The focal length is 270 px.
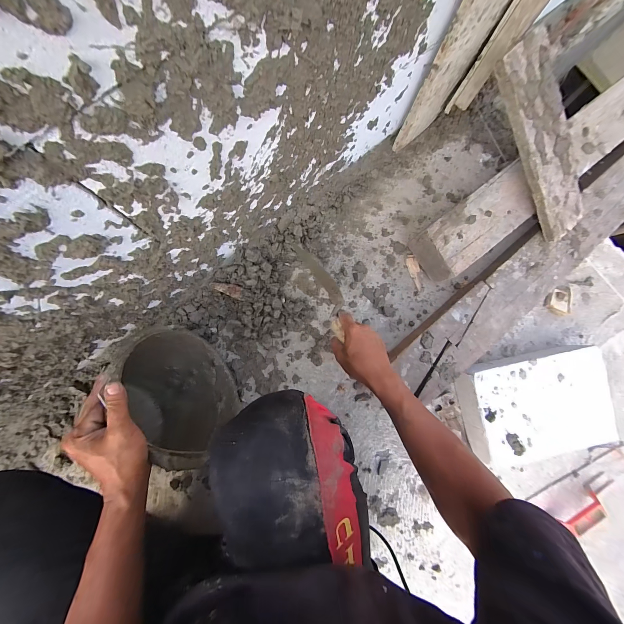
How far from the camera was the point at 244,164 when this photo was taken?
1.243 feet

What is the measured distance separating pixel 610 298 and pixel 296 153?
90.1cm

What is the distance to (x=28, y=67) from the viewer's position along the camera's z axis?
16.2 cm

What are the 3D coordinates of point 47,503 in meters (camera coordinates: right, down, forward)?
(-0.307, 0.222, 0.317)

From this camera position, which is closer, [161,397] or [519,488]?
[161,397]

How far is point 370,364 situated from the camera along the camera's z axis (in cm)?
44.7

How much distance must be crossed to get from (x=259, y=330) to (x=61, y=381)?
0.39 m

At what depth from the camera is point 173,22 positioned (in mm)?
193

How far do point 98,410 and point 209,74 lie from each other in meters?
0.39

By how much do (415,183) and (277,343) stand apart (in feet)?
1.79

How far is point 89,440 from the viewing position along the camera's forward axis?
324mm

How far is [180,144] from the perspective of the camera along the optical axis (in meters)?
0.28

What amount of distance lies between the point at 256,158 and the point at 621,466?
1086mm

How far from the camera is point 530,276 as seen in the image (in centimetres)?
62.5

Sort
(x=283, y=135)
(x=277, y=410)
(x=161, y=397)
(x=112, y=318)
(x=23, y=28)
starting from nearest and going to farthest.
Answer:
1. (x=23, y=28)
2. (x=277, y=410)
3. (x=283, y=135)
4. (x=112, y=318)
5. (x=161, y=397)

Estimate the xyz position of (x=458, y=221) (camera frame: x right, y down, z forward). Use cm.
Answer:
(32.4, -20.0, 60.3)

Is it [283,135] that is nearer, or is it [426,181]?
[283,135]

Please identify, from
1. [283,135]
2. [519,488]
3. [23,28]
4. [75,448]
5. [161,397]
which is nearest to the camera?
[23,28]

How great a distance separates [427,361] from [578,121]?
707mm

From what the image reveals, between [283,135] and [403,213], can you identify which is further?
[403,213]

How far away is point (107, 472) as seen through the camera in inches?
12.65

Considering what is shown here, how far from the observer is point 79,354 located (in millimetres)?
489

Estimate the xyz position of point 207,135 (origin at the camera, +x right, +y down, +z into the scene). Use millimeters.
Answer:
(-112, -190, 295)
